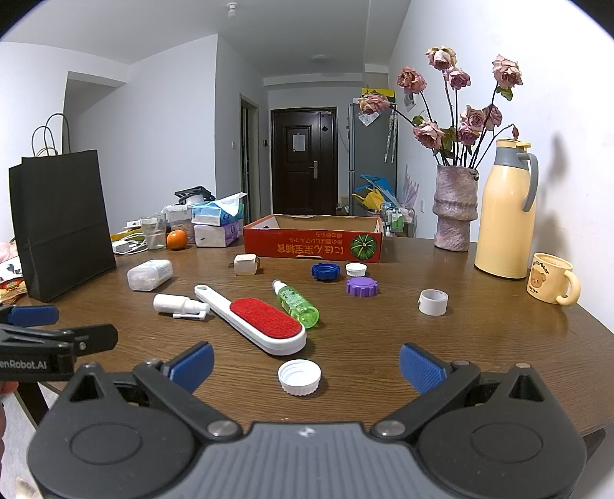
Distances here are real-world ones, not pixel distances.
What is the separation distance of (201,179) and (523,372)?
324.2 centimetres

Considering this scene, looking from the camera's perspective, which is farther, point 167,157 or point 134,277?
point 167,157

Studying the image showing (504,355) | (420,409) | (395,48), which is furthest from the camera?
(395,48)

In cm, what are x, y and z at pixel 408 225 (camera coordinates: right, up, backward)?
(82.4, 42.3, -221.7)

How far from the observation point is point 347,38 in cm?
257.1

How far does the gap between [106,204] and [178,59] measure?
2.087 metres

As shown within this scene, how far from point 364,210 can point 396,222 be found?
1.059m

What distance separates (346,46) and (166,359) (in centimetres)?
405.4

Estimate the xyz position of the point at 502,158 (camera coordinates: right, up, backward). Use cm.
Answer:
(42.9, 26.3, -48.4)

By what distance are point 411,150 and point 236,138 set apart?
223.3 centimetres

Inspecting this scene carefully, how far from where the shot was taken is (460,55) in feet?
3.066

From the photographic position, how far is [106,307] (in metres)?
0.425

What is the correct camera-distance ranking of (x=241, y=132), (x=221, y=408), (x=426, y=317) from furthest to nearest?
(x=241, y=132) → (x=426, y=317) → (x=221, y=408)

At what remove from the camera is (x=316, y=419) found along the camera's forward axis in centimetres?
23.0

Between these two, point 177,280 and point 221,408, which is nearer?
point 221,408

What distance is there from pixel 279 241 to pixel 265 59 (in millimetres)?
4087

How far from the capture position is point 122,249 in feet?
2.497

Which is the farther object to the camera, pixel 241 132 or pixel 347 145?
pixel 347 145

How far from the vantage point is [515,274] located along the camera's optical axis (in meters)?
0.518

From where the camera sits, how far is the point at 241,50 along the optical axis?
2849mm

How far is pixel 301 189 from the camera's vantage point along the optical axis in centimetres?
490.8

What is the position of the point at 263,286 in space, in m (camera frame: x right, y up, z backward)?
(-0.080, -0.018, -0.515)

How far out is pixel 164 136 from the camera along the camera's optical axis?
269.6 centimetres
